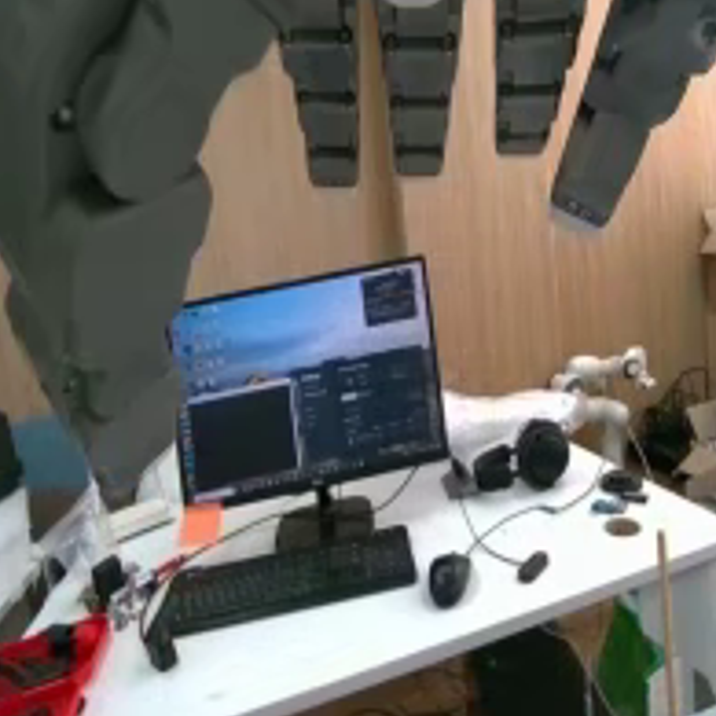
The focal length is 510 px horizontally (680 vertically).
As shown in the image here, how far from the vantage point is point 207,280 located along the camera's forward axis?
2604 millimetres

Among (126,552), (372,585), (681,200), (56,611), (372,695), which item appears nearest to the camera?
(372,585)

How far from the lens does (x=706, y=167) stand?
2.960 metres

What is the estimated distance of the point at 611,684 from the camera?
1.268 meters

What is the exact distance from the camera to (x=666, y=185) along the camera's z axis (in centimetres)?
290.2

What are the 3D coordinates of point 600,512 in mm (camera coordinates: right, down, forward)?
(449, 215, 909)

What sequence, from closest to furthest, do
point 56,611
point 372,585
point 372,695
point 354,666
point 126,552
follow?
1. point 354,666
2. point 372,585
3. point 56,611
4. point 126,552
5. point 372,695

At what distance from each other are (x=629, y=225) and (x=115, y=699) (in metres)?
3.035

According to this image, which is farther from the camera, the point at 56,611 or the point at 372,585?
the point at 56,611

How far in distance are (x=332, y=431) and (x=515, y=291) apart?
1.947m

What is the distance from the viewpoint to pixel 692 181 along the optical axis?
2941 millimetres

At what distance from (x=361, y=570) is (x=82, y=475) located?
6.225ft

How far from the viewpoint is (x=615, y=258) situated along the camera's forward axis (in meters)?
2.846

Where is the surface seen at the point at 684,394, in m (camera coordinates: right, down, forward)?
(2.013, 0.171, 2.983)

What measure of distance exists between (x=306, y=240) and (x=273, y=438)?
1.752m

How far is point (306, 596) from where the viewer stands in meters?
0.825

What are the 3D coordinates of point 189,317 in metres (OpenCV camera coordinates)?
(-0.342, -0.062, 1.040)

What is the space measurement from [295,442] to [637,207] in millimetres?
2672

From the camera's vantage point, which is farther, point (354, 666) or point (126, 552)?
point (126, 552)

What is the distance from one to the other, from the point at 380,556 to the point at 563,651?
47.0cm

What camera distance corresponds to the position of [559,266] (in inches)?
108.98

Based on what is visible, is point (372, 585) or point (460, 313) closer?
point (372, 585)

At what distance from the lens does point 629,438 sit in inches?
114.96
